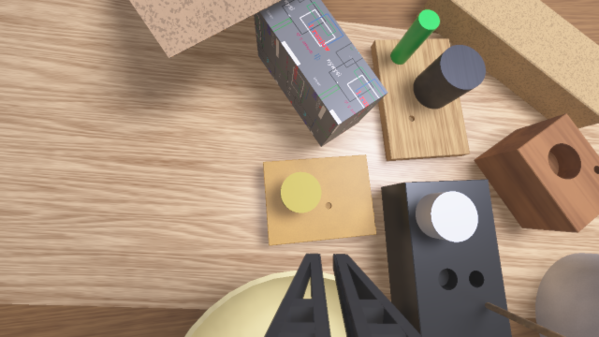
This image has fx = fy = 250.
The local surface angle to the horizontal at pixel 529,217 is 90 deg.
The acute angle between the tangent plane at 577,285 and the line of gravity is 5 deg.
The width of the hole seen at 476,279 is 1 cm.
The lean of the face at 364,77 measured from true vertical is 90 deg.
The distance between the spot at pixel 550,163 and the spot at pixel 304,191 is 21 cm.
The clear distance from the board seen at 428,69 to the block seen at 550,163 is 1 cm.
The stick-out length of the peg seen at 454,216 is 2 cm.
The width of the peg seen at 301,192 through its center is 3 cm.
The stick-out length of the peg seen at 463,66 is 4 cm.
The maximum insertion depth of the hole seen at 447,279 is 1 cm.
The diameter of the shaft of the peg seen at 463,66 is 4 cm.
